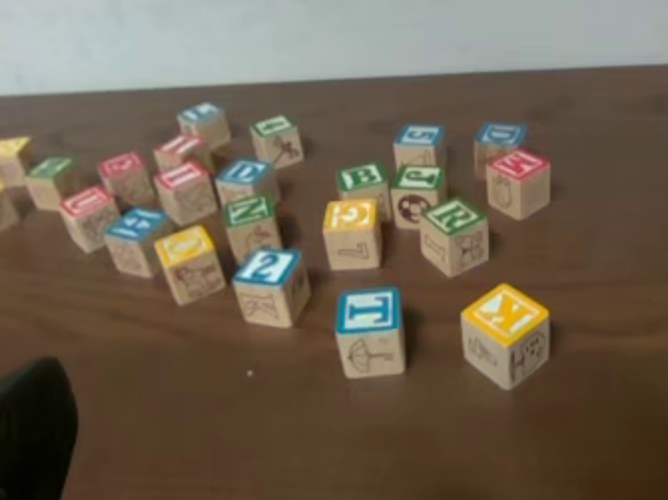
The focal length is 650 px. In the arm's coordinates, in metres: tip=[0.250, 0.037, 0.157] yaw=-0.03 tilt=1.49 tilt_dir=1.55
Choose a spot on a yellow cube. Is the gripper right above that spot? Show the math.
Yellow cube: pixel (507, 335)
Where the gripper would land: below the image
Offset right in the image ≈ 0.036 m
Offset up in the image ≈ 0.150 m
Image right, in the arm's axes = (cos(yaw), sin(yaw)) = (cos(-0.03), sin(-0.03)) = (1.000, -0.030)
Image up, in the arm's axes = (-sin(yaw), cos(yaw)) = (0.030, 1.000)
Move = offset right · image right + offset up · image up = 0.036 · (1.000, -0.030) + 0.150 · (0.030, 1.000) = (0.040, 0.149) m
Target = tip + move = (0.250, 0.037) + (0.040, 0.149) = (0.290, 0.186) m
Distance to move = √(0.040² + 0.149²) = 0.154 m
Lined up (within 0.02 m)? 0.154 ≥ 0.02, so no
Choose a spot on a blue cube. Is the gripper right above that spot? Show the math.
Blue cube: pixel (369, 329)
Where the gripper would land: below the image
Offset right in the image ≈ -0.026 m
Offset up in the image ≈ 0.160 m
Image right, in the arm's axes = (cos(yaw), sin(yaw)) = (cos(-0.03), sin(-0.03)) = (1.000, -0.030)
Image up, in the arm's axes = (-sin(yaw), cos(yaw)) = (0.030, 1.000)
Move = offset right · image right + offset up · image up = -0.026 · (1.000, -0.030) + 0.160 · (0.030, 1.000) = (-0.021, 0.161) m
Target = tip + move = (0.250, 0.037) + (-0.021, 0.161) = (0.229, 0.198) m
Distance to move = √((-0.021)² + 0.161²) = 0.162 m
Lined up (within 0.02 m)? 0.162 ≥ 0.02, so no
